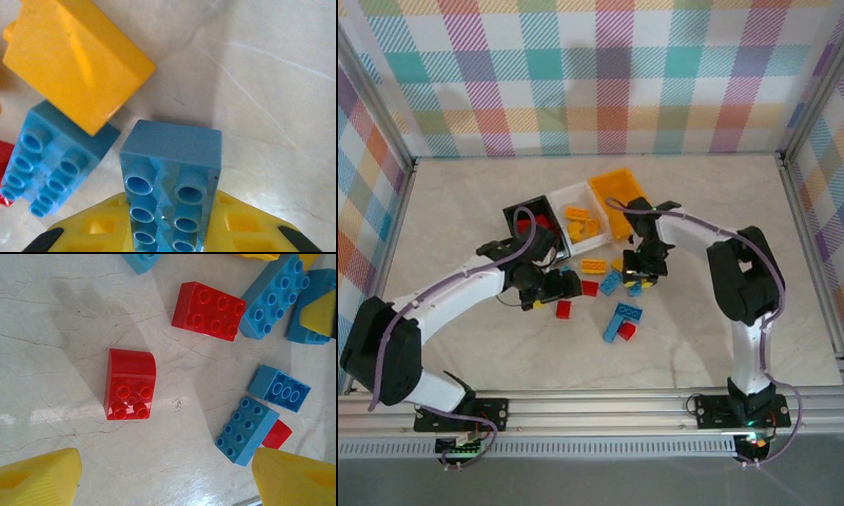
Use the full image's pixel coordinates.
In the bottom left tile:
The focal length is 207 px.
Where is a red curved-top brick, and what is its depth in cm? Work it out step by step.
Position in the image: (130, 386)
Endpoints: (126, 419), (133, 350)
Apparent size = √((133 - 126)² + (419 - 350)²) = 69 px
True size ≈ 5.0 cm
Distance = focal length · true size / apparent size = 207 · 5.0 / 69 = 15.0 cm
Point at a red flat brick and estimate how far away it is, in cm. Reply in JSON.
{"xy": [210, 311], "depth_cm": 14.6}
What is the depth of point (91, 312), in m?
0.135
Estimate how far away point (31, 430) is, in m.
0.145
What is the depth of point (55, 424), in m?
0.150
